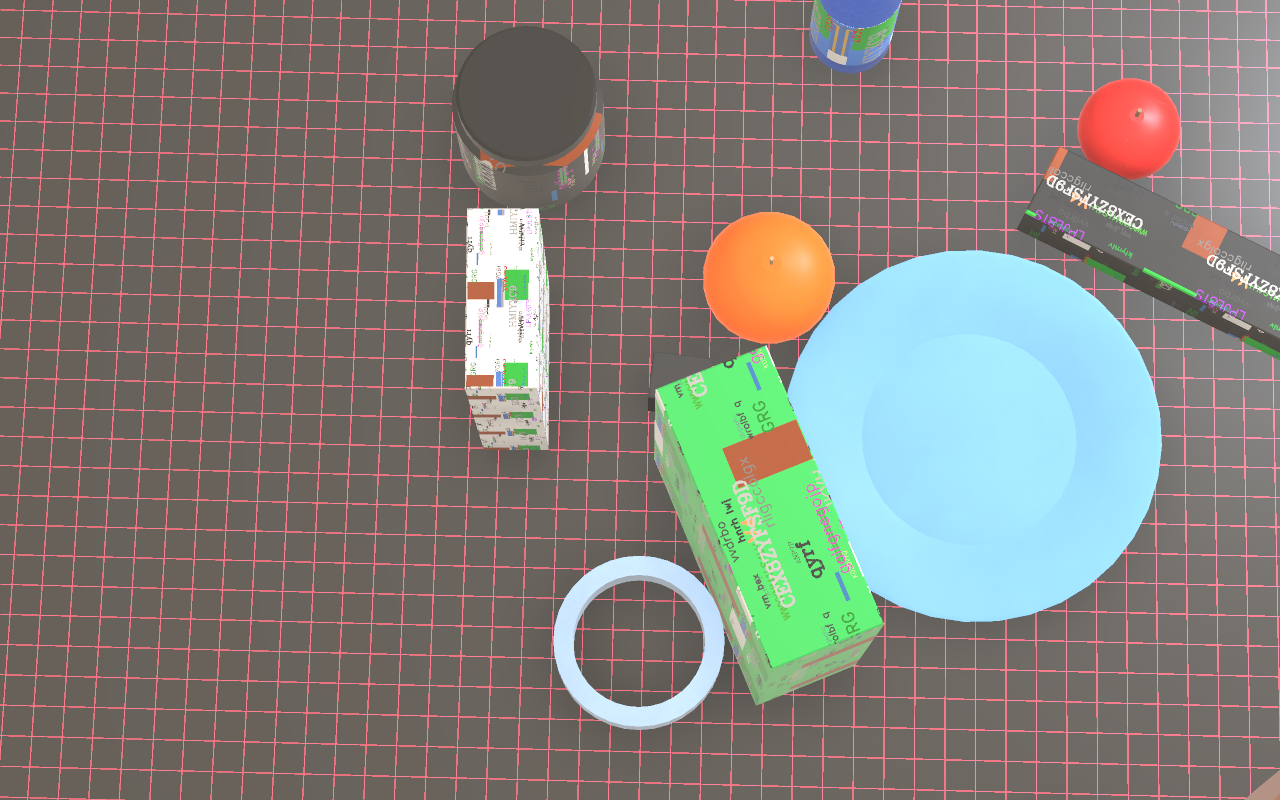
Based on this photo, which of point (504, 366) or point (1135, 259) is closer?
point (504, 366)

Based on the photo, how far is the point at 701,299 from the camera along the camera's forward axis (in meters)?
1.671

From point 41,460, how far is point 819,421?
459mm

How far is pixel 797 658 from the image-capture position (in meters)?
1.424

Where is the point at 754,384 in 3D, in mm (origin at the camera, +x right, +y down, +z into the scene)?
(59, -8, 1452)

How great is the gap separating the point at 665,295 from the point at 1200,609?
0.364 m

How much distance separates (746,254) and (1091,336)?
8.46 inches

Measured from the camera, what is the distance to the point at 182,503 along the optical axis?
1.647m

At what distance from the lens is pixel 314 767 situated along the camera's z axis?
1616 millimetres

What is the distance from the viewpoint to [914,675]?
1.626m

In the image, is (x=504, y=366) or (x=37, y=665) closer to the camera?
(x=504, y=366)

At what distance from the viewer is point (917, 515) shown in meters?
1.641

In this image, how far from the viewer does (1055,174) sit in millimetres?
1646

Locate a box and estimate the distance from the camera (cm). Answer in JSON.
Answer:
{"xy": [762, 525], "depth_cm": 143.8}

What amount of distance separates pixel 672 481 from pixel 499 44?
268 mm

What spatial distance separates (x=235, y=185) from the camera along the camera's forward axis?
66.34 inches

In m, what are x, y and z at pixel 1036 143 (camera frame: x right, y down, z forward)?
(0.239, -0.155, 1.689)
